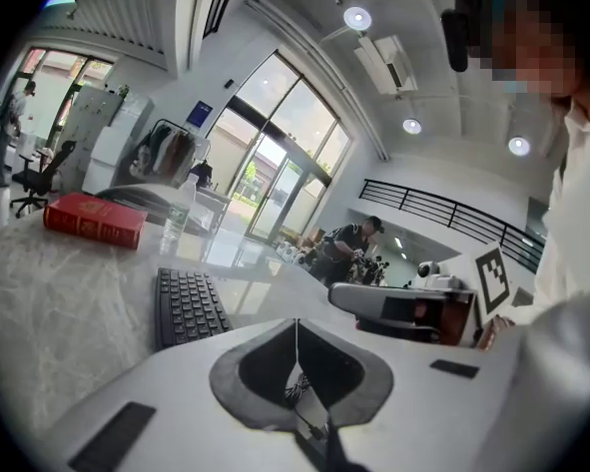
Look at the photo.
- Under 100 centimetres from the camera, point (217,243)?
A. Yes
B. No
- A.
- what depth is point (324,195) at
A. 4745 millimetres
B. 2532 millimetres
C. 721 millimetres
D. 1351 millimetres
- A.
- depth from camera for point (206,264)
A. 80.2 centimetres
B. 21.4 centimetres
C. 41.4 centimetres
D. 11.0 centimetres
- C.
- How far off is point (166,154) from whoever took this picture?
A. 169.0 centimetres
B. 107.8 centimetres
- A.
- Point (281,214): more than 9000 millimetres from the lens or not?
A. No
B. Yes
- A.
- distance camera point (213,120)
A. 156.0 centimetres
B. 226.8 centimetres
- B.
